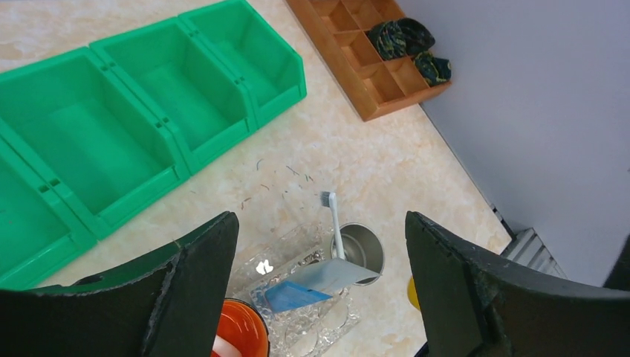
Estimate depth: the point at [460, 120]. 75.2 centimeters from the camera.
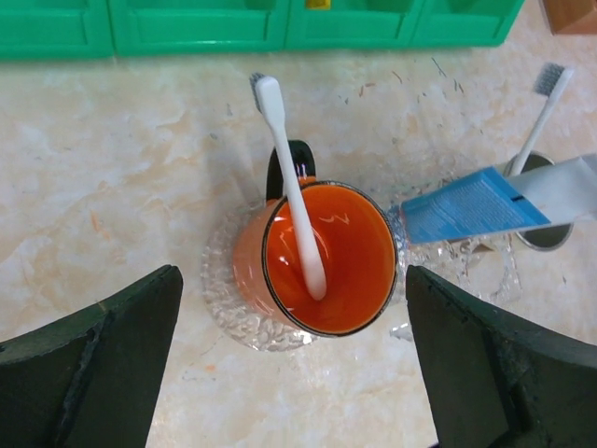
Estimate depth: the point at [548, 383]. 6.7 centimeters from the camera.
